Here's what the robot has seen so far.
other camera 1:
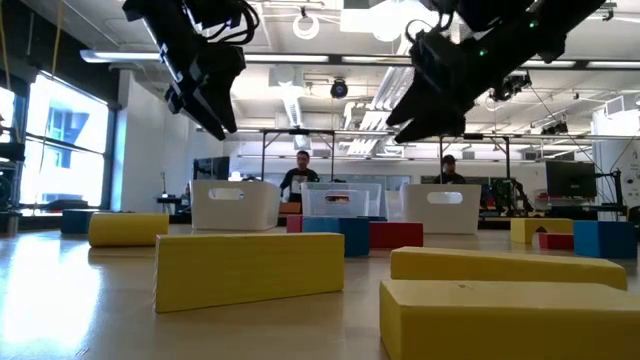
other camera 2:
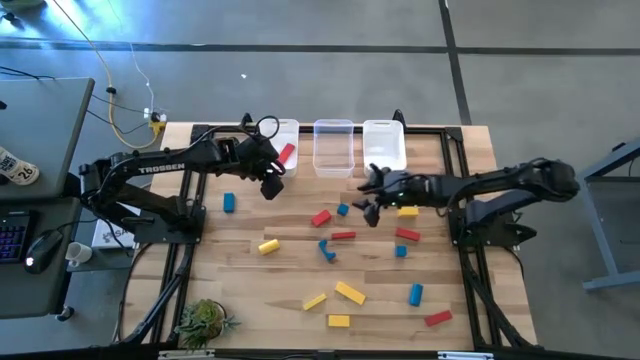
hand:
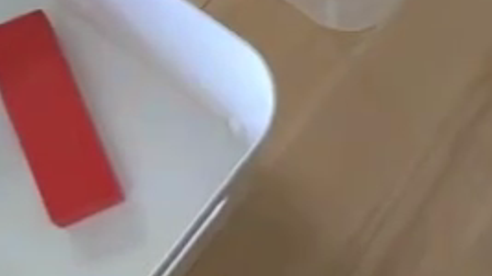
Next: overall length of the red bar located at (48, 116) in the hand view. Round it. 9 centimetres.
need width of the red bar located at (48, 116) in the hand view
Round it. 3 centimetres.
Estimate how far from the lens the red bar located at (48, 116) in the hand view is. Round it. 25 centimetres.
